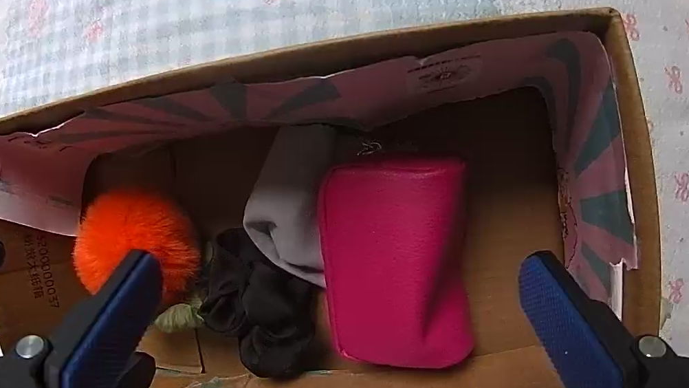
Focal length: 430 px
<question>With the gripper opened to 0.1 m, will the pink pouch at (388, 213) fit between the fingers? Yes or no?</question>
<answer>Yes</answer>
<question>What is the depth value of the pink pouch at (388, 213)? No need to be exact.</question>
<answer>Around 0.17 m</answer>
